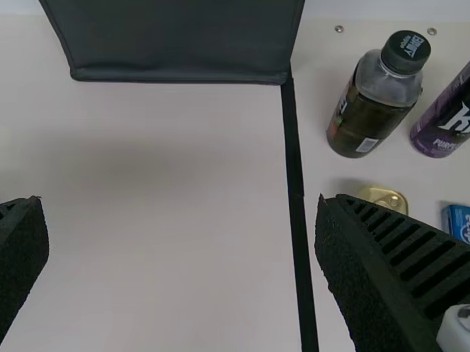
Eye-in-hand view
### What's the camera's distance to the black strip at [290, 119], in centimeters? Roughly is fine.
52 centimeters

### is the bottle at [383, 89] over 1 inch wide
yes

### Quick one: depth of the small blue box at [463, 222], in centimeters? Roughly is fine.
43 centimeters

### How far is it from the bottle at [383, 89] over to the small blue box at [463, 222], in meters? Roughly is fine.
0.18 meters

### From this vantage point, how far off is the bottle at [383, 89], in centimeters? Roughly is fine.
39 centimeters

